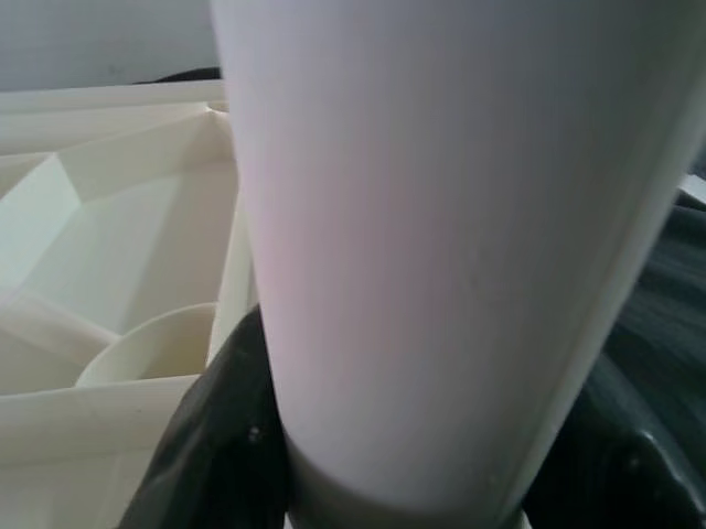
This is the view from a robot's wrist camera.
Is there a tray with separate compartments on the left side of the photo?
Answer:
Yes, a cream-coloured tray with compartments is on the left.
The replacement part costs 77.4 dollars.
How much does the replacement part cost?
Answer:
The replacement part costs 77.4 dollars.
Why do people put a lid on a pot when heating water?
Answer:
A lid keeps the heat in, so the water boils faster.
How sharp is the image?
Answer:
The image is rather soft and grainy, with little fine detail.
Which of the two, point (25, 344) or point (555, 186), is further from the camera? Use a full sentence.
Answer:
Out of point (25, 344) and point (555, 186), the one further from the camera is point (25, 344).
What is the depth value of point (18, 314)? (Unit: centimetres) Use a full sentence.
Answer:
The range from the camera to point (18, 314) is 19.0 centimeters.
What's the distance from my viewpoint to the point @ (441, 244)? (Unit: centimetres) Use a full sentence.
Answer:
From the lens, the point @ (441, 244) is about 4.6 centimeters away.
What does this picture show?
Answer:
A smooth, pale, tapered object fills the middle of the view, with a cream-coloured tray with compartments on the left and dark, shiny material around its lower end.
